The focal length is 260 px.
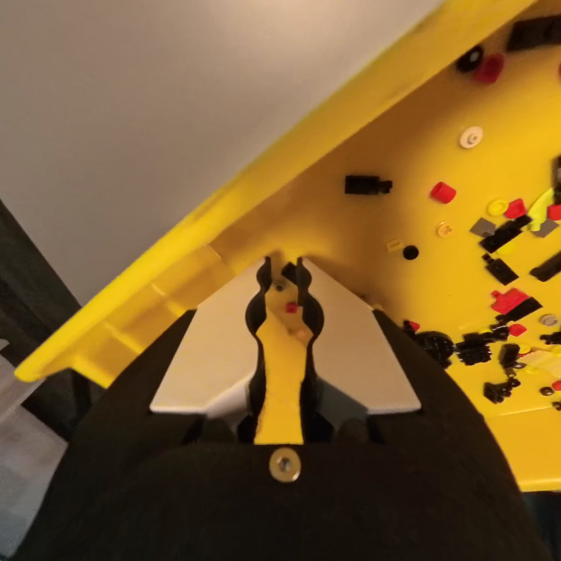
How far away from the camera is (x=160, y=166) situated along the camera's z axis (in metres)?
0.143

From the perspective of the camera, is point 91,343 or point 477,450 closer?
point 477,450

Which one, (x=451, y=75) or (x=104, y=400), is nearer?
(x=104, y=400)

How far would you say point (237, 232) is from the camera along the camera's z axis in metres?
0.154

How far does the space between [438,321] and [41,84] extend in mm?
250

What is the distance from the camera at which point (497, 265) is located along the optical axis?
0.137m

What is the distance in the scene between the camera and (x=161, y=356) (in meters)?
0.078

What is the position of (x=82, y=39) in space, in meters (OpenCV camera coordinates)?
(-0.084, -0.102, 0.117)

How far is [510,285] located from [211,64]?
7.42 inches

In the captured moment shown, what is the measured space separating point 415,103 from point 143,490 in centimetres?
14.9

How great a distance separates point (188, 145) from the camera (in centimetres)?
13.5

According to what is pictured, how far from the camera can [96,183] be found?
0.155 meters

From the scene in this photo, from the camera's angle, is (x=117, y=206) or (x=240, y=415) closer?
(x=240, y=415)

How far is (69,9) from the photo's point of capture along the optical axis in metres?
0.112

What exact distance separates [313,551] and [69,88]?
0.626 feet

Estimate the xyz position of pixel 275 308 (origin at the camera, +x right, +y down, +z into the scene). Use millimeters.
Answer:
(-3, 20, 183)

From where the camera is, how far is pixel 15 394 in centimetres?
173.0

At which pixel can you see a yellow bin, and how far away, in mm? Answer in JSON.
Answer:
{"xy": [313, 137], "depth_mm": 36}
